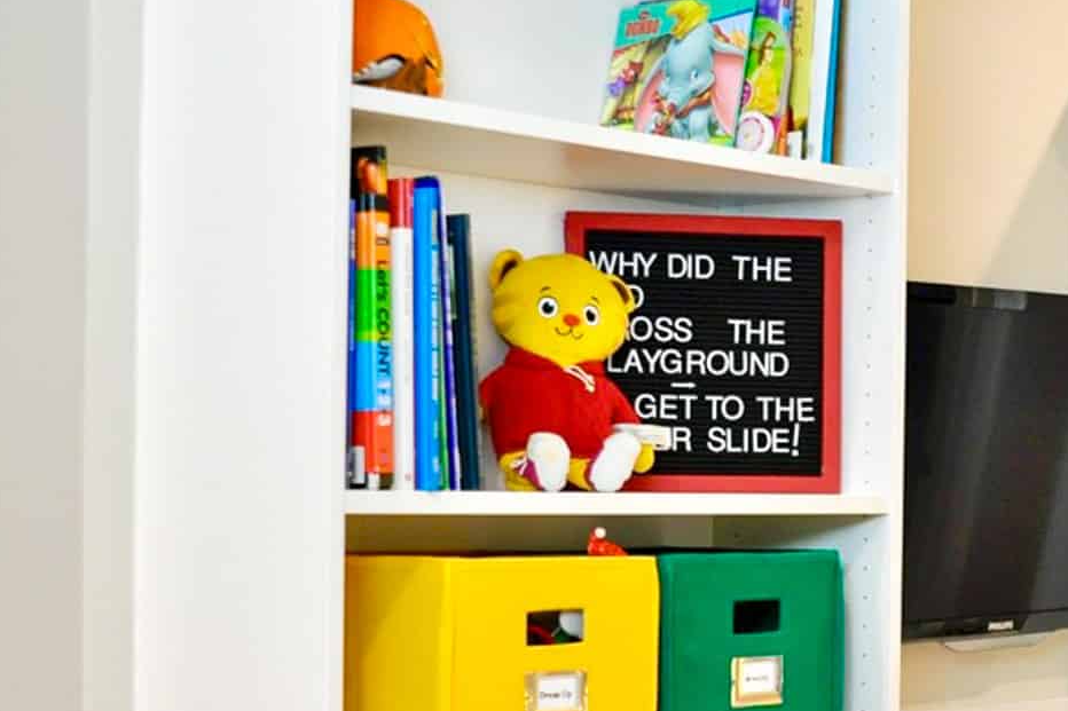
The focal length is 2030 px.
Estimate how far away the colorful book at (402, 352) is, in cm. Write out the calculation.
Opposite edges: (400, 177), (402, 490)
Actual span ≈ 31.1 cm
Span in pixels = √((402 - 400)² + (490 - 177)²) = 313 px
Distance from the camera = focal length · actual span / span in pixels = 2030 · 31.1 / 313 = 201.7 cm
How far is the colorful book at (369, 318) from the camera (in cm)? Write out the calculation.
Opposite edges: (375, 147), (369, 490)
Actual span ≈ 33.4 cm
Span in pixels = √((375 - 369)² + (490 - 147)²) = 343 px
Distance from the camera = focal length · actual span / span in pixels = 2030 · 33.4 / 343 = 197.7 cm
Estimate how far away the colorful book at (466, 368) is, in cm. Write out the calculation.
Opposite edges: (457, 213), (466, 490)
Actual span ≈ 28.9 cm
Span in pixels = √((466 - 457)² + (490 - 213)²) = 277 px
Distance from the camera = focal length · actual span / span in pixels = 2030 · 28.9 / 277 = 211.8 cm
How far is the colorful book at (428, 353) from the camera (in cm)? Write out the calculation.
Opposite edges: (428, 176), (432, 490)
Actual span ≈ 31.5 cm
Span in pixels = √((432 - 428)² + (490 - 176)²) = 314 px
Distance from the camera = focal length · actual span / span in pixels = 2030 · 31.5 / 314 = 203.6 cm
